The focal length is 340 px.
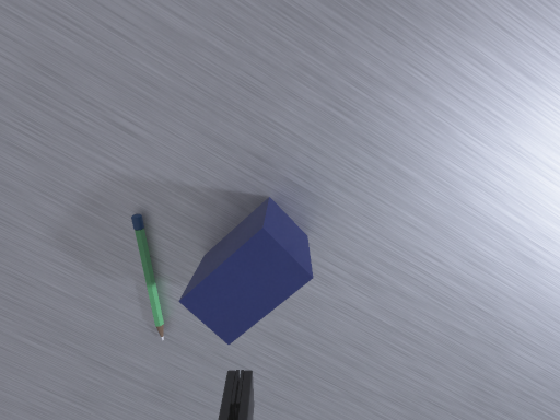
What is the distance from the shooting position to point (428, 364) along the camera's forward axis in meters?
0.288

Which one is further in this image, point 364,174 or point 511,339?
point 511,339

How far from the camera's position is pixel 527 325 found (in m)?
0.274

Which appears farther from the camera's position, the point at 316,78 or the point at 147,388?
the point at 147,388

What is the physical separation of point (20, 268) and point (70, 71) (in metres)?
0.160

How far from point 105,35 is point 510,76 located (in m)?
0.260

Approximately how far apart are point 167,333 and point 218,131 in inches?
6.78

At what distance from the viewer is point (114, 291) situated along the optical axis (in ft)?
0.903

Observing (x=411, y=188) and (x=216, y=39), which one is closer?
(x=216, y=39)

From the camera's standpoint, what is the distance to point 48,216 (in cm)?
25.7

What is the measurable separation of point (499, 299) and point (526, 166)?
104 millimetres

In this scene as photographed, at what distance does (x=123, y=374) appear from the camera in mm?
300

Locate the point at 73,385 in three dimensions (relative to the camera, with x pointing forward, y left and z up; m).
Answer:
(0.306, 0.184, -0.157)

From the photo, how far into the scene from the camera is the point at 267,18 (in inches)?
8.39

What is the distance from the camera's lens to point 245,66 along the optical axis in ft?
0.728

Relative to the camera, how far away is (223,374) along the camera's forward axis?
29.7 cm

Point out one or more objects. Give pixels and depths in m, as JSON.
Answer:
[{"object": "block", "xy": [249, 272], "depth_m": 0.195}, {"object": "pencil", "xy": [148, 271], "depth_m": 0.261}]

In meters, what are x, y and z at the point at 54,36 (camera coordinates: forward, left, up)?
(0.220, 0.145, 0.111)
